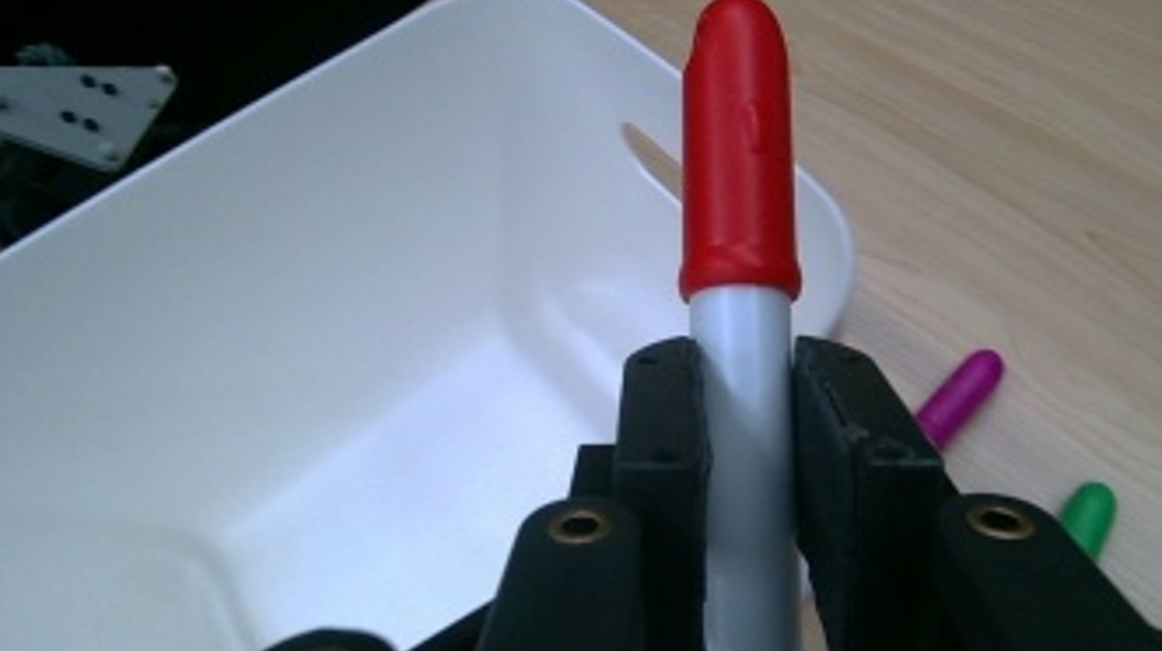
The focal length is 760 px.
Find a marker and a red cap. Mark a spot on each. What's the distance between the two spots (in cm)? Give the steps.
Marker: at (736, 274), depth ≈ 10.0 cm
Red cap: at (736, 106), depth ≈ 11.1 cm
Gap across the image ≈ 2.5 cm
Depth gap = 11.1 - 10.0 = 1.1 cm
Straight-line distance = sqrt(gap across the image^2 + depth gap^2) = sqrt(2.5^2 + 1.1^2) = 2.7 cm
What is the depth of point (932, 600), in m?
0.073
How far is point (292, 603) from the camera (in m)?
0.296
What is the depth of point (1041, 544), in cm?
6.6
